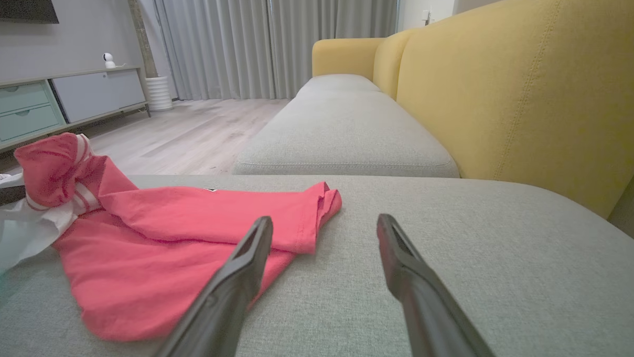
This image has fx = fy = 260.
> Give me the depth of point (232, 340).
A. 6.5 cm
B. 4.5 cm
A
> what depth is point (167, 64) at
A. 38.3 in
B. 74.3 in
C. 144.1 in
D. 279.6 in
C
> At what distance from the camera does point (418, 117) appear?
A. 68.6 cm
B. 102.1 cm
B
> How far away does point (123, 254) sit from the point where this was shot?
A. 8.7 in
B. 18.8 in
A
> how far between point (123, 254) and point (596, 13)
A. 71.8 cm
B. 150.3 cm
A
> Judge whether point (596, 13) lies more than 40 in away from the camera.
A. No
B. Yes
A
